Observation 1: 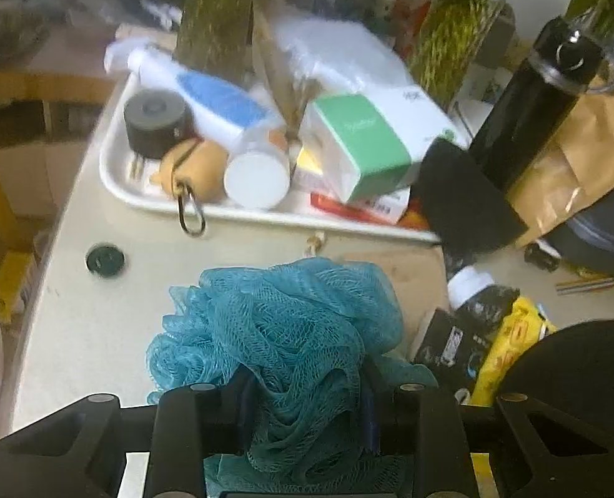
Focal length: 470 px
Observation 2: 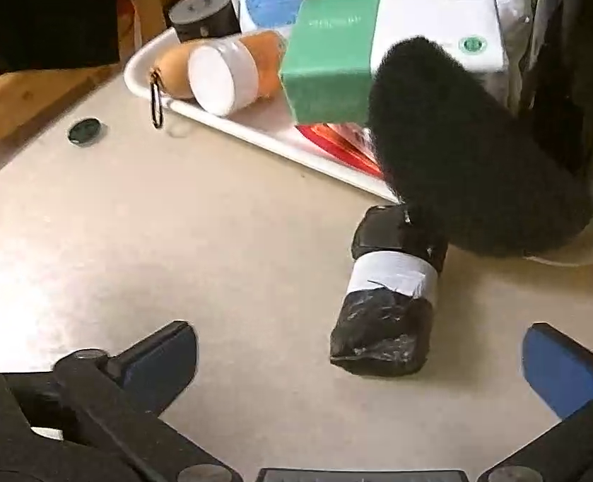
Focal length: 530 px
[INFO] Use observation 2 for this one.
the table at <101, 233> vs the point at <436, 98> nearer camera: The point at <436, 98>
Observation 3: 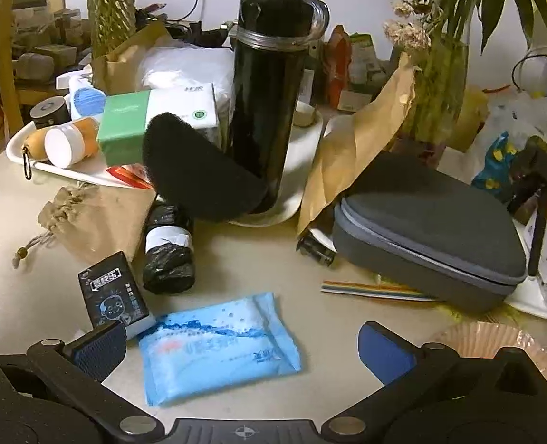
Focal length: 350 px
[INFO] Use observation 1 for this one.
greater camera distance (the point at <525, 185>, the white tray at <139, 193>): The point at <525, 185>
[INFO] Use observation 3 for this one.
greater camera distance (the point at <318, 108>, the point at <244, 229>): The point at <318, 108>
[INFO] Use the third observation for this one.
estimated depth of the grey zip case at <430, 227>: 31 cm
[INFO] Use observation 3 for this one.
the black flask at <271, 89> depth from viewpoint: 30 cm
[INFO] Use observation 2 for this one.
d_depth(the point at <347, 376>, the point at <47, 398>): 19 cm
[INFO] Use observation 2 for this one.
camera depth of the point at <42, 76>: 62 cm
